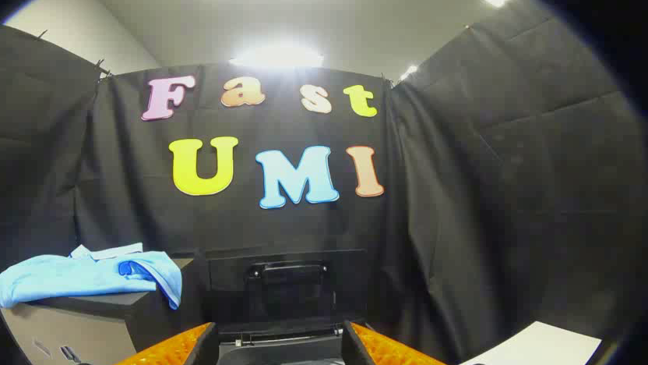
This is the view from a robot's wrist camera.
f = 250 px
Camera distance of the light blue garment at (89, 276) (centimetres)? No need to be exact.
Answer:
Roughly 22 cm.
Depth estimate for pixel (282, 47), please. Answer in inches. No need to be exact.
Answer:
Roughly 108 in.
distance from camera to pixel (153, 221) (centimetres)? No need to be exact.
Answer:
Roughly 90 cm.
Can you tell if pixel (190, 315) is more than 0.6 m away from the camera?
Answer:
No.
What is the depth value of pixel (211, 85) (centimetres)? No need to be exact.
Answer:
Roughly 119 cm.
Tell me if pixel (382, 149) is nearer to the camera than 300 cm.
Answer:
Yes.
